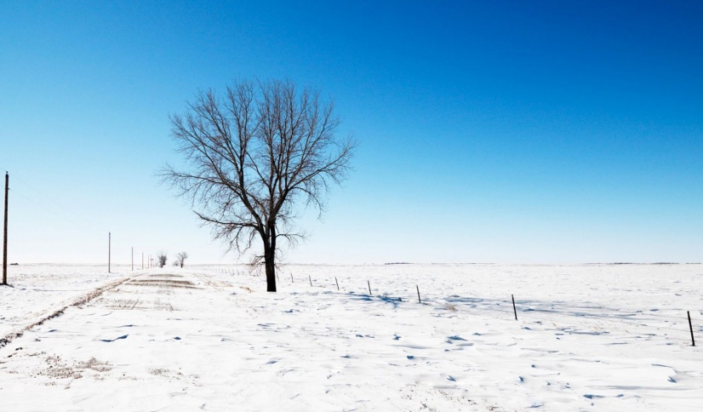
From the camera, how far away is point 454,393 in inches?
253

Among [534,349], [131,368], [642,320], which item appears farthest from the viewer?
[642,320]

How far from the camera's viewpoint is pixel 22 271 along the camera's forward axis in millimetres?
67965

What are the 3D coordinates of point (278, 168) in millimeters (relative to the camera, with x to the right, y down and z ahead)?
(-4191, -2220, 25118)

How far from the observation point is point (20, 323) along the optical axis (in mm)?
11891

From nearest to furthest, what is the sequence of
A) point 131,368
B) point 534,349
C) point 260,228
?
point 131,368
point 534,349
point 260,228

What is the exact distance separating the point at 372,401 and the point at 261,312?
418 inches

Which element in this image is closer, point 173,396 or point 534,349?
point 173,396

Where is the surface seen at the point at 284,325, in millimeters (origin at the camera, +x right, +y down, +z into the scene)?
(-1948, 3542, 12867)

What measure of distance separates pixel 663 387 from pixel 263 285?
96.2 ft

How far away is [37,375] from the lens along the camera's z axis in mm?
6889

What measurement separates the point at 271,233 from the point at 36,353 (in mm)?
16678

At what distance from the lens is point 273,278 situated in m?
25.1

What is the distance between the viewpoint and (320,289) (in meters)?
25.9

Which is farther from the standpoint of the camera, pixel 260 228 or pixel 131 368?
pixel 260 228

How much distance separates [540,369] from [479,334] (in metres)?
3.62

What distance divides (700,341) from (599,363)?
4.95 metres

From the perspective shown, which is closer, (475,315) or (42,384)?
(42,384)

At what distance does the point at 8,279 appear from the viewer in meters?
39.3

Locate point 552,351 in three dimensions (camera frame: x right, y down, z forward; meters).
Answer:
(4.61, 3.31, 9.49)

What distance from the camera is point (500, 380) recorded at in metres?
7.19

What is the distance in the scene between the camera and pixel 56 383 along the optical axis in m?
6.54

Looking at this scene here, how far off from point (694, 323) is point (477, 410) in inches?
509
